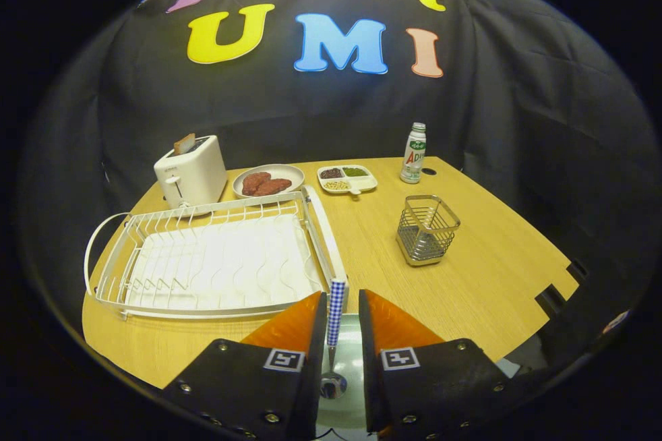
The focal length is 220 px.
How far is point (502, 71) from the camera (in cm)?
60.4
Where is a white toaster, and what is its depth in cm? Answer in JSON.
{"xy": [192, 172], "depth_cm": 37.9}
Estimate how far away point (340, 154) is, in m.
0.784
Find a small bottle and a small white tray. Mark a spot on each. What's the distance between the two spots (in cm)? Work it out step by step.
Small bottle: at (416, 141), depth ≈ 54.6 cm
Small white tray: at (363, 183), depth ≈ 58.2 cm
Offset in the image plane ≈ 19.4 cm
Depth offset = 58.2 − 54.6 = 3.6 cm
Straight-line distance = √(offset in the image plane² + depth offset²) = √(19.4² + 3.6²) = 19.7 cm
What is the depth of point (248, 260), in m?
0.343
